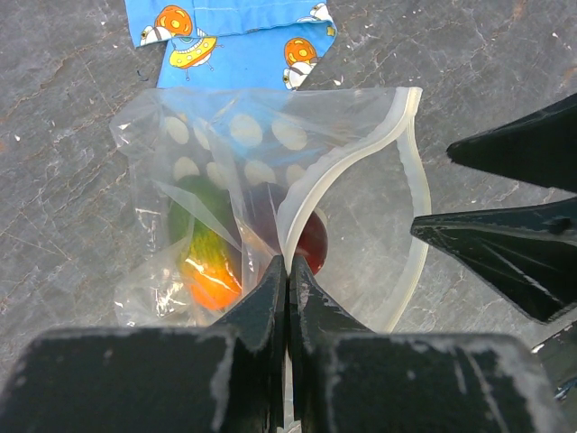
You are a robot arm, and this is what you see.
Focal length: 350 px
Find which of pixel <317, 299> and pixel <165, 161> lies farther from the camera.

Pixel <165, 161>.

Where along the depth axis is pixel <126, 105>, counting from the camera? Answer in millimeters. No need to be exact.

334 millimeters.

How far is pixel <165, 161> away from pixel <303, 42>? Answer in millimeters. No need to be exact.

186 millimeters.

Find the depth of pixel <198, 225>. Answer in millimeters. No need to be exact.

324 millimeters.

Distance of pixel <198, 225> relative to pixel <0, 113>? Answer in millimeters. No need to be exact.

206 millimeters.

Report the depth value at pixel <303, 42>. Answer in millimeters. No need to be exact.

362 millimeters.

